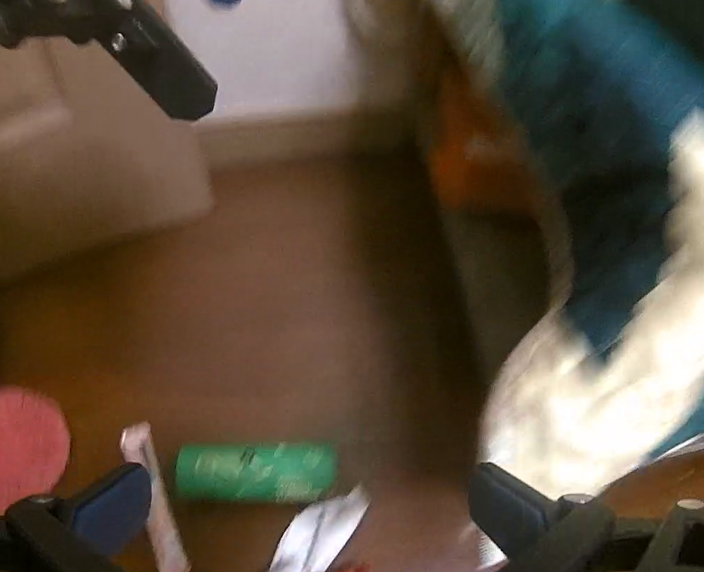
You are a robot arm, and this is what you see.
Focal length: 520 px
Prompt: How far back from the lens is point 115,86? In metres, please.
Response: 0.456m from the camera.

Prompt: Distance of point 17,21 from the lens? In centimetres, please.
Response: It's 10.6cm away.

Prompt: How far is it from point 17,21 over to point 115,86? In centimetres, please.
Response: Close to 40.0cm.

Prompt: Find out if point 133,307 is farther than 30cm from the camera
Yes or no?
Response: yes

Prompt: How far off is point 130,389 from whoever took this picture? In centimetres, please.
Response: Roughly 50.3cm.

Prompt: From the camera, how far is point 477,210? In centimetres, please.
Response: Point 477,210 sits about 50.7cm away.

